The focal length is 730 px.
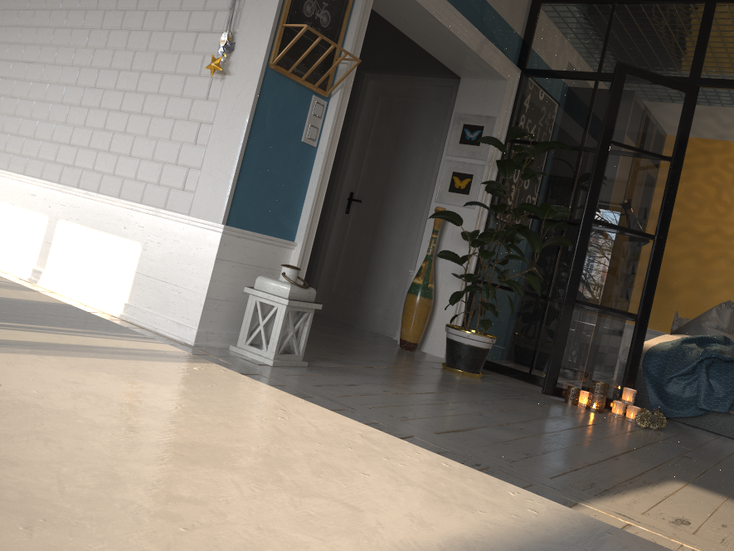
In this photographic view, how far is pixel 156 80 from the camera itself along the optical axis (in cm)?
390

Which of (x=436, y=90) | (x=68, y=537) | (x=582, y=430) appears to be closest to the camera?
(x=68, y=537)

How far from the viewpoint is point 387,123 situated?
6.71 meters

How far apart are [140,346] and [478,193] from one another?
5379mm

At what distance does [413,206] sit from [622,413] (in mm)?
2534

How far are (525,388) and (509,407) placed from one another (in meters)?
1.11

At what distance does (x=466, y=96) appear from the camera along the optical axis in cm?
588

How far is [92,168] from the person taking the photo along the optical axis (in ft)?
13.5

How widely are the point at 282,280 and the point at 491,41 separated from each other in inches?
111

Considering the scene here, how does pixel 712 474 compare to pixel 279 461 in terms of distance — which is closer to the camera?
pixel 279 461

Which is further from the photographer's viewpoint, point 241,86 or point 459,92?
point 459,92

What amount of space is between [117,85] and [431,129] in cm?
312

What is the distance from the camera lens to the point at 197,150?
12.0ft

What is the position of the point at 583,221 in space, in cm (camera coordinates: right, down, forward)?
(146, -37, 497)

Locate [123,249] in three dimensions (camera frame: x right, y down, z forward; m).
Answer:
(-1.30, -0.14, 3.90)

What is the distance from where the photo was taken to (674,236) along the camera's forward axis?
7.60m

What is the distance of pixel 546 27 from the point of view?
573 cm

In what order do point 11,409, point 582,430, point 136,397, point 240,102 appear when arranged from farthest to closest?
point 582,430 > point 240,102 > point 136,397 > point 11,409

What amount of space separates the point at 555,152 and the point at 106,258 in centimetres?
340

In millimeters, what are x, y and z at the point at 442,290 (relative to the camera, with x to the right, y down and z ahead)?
(592, 110, 5813)

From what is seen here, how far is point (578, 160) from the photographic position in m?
5.49

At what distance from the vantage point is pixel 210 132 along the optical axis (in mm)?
3631

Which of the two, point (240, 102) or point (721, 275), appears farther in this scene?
point (721, 275)
